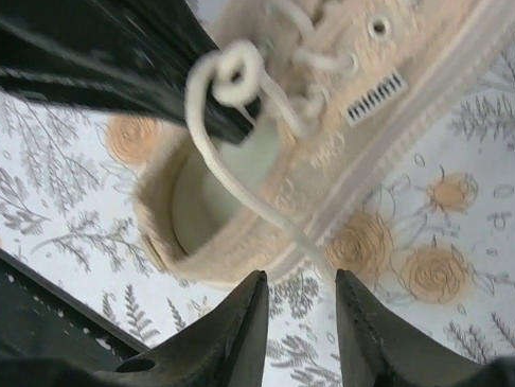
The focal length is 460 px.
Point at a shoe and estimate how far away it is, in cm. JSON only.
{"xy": [359, 44], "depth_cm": 16.0}
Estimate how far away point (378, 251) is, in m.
0.224
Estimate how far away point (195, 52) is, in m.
0.134
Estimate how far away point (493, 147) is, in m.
0.204
